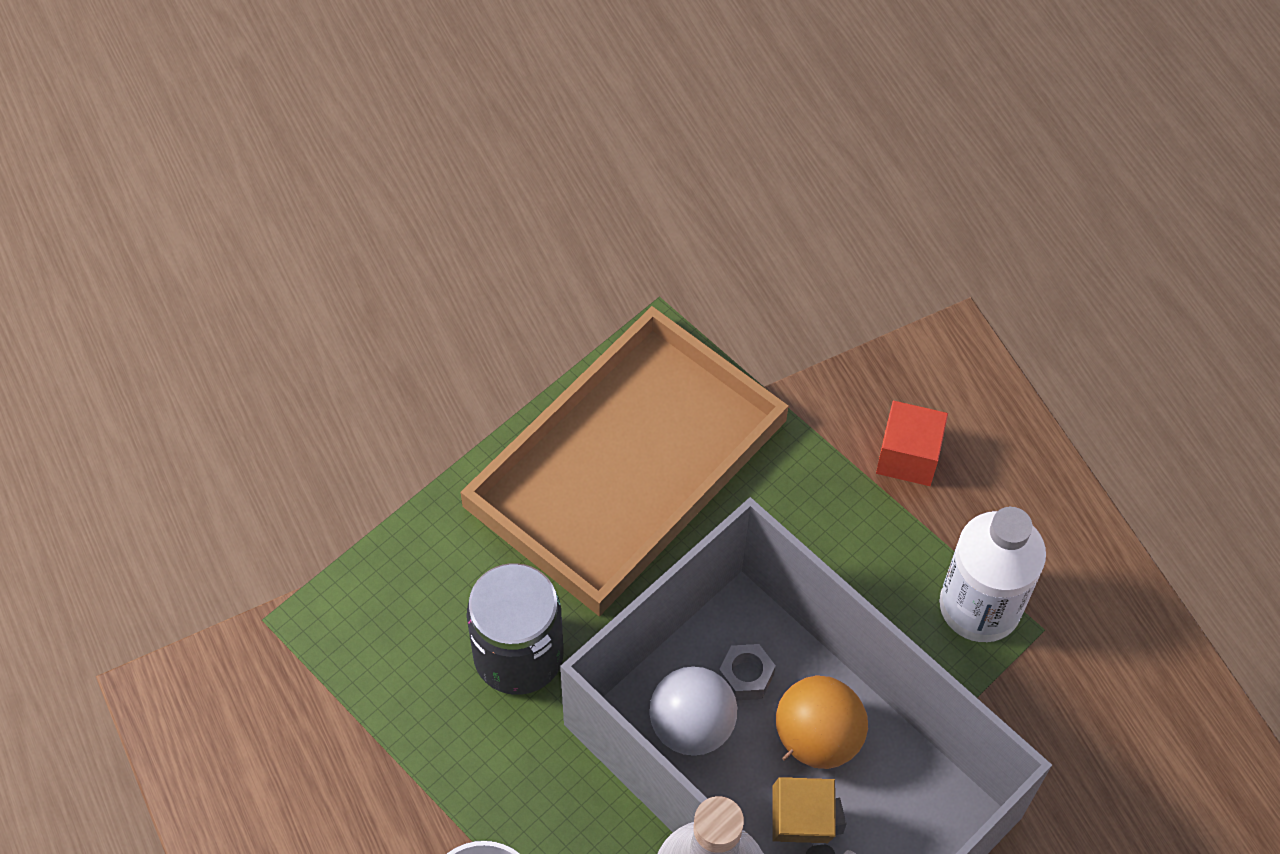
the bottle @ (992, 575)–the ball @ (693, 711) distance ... 25 cm.
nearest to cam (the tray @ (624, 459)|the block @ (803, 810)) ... The block.
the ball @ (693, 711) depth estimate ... 146 cm.
